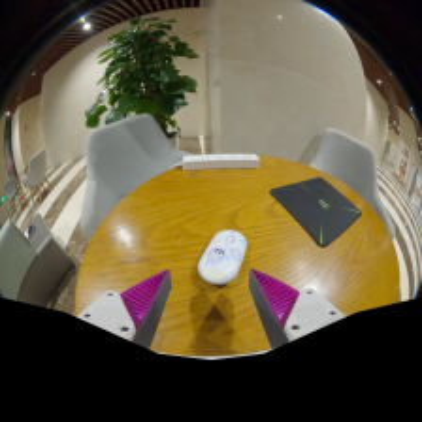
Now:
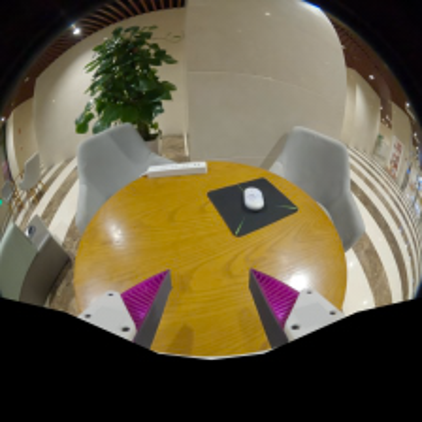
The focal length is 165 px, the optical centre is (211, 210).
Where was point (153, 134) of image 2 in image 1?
[171, 132]
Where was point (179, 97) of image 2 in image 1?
[195, 97]
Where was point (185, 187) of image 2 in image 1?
[237, 182]
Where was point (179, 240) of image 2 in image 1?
[252, 255]
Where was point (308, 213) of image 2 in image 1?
[368, 217]
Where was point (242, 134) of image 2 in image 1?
[276, 132]
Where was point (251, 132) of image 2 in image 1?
[285, 131]
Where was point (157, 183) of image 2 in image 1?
[197, 176]
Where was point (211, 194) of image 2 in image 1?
[275, 193]
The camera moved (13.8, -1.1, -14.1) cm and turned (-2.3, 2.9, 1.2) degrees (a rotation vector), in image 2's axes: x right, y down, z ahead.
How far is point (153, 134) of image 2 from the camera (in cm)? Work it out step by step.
In image 1: (171, 132)
Lens distortion: too large to triangulate
Estimated depth ≈ 167.2 cm
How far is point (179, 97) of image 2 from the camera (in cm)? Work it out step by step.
In image 1: (195, 97)
Lens distortion: too large to triangulate
Estimated depth ≈ 267.6 cm
